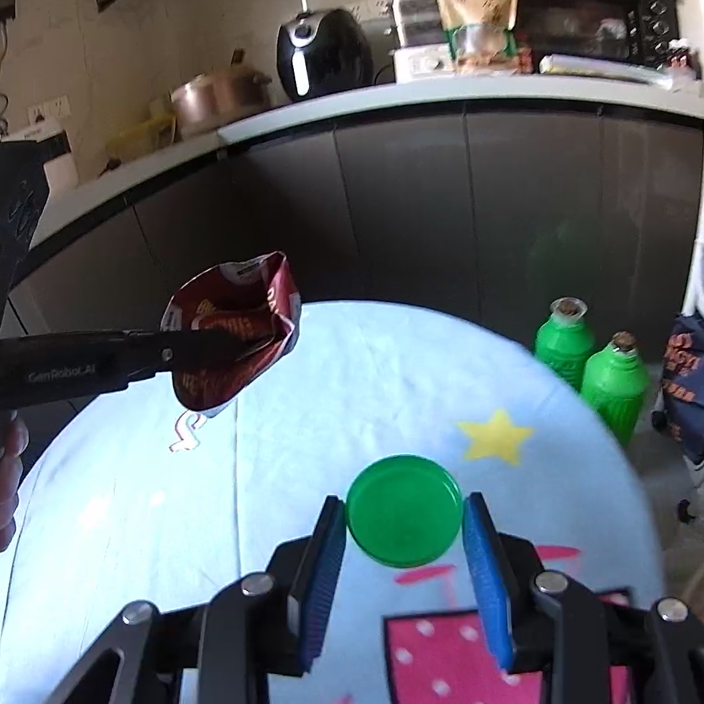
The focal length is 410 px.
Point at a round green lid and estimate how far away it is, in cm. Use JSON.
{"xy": [403, 505], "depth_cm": 12.7}
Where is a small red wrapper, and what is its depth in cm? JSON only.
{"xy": [250, 300], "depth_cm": 19.3}
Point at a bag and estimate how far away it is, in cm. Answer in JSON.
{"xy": [703, 390], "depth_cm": 63.1}
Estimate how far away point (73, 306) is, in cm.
53.4
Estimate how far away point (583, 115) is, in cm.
66.1
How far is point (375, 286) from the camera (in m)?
1.066
